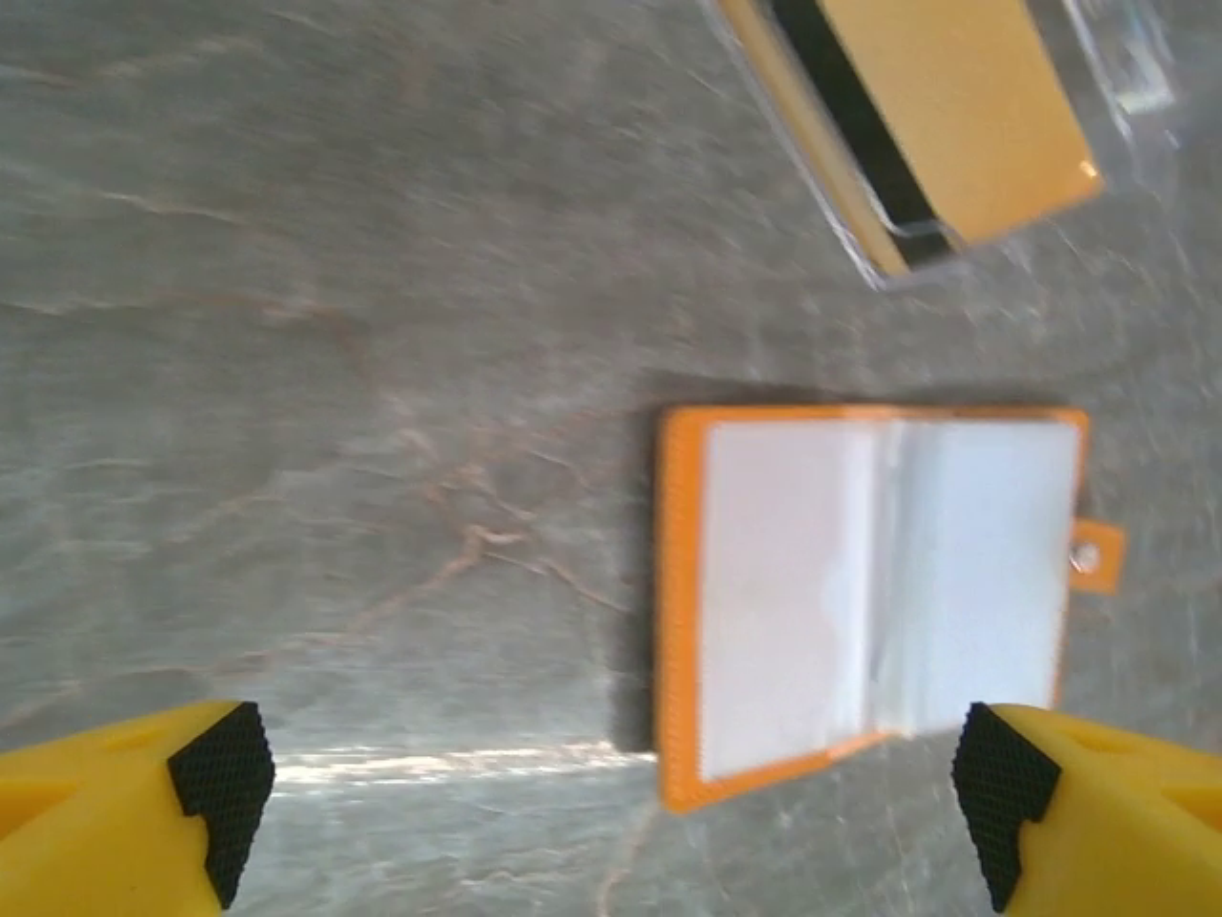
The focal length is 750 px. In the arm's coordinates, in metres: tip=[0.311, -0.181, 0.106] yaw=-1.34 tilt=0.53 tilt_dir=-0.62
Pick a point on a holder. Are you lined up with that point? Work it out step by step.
Holder: at (877, 598)
Where the gripper would land: (455, 566)
Error right in the image ≈ 0.118 m
Error up in the image ≈ -0.022 m
Image right, in the arm's axes = (cos(yaw), sin(yaw)) = (cos(-1.34), sin(-1.34)) = (0.229, -0.973)
Image up, in the arm's axes = (-sin(yaw), cos(yaw)) = (0.973, 0.229)
Move = error right * image right + error up * image up = 0.118 * (0.229, -0.973) + (-0.022) * (0.973, 0.229) = (0.006, -0.120) m
Goal = tip + move = (0.311, -0.181) + (0.006, -0.120) = (0.317, -0.301) m
Distance to move = sqrt(0.006^2 + (-0.120)^2) = 0.120 m
Lined up (within 0.02 m)? 0.120 >= 0.02, so no
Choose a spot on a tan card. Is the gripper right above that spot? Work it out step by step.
Tan card: at (955, 106)
Where the gripper would land: (455, 566)
Error right in the image ≈ 0.113 m
Error up in the image ≈ 0.105 m
Image right, in the arm's axes = (cos(yaw), sin(yaw)) = (cos(-1.34), sin(-1.34)) = (0.229, -0.973)
Image up, in the arm's axes = (-sin(yaw), cos(yaw)) = (0.973, 0.229)
Move = error right * image right + error up * image up = 0.113 * (0.229, -0.973) + 0.105 * (0.973, 0.229) = (0.128, -0.086) m
Goal = tip + move = (0.311, -0.181) + (0.128, -0.086) = (0.439, -0.267) m
Distance to move = sqrt(0.128^2 + (-0.086)^2) = 0.154 m
Lined up (within 0.02 m)? 0.154 >= 0.02, so no
